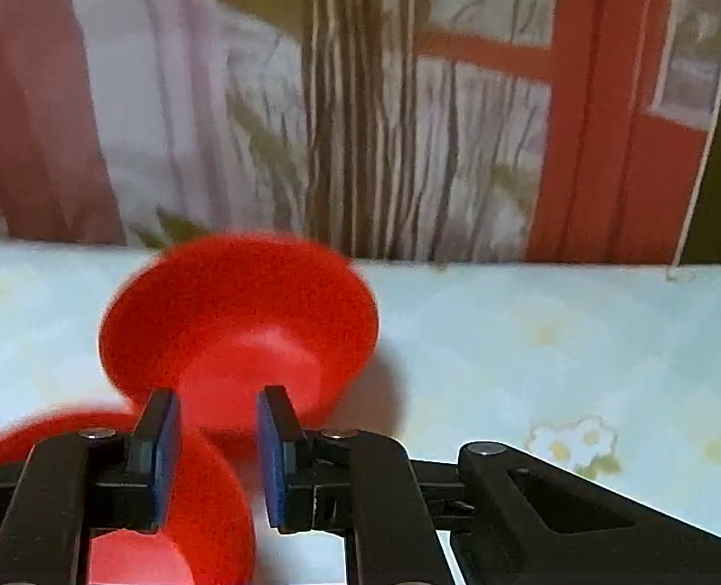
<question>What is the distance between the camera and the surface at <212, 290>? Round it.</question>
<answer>32cm</answer>
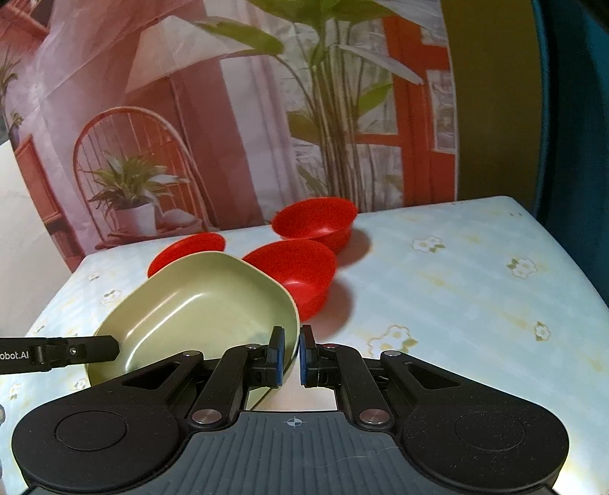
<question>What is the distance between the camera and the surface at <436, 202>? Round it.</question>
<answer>48cm</answer>
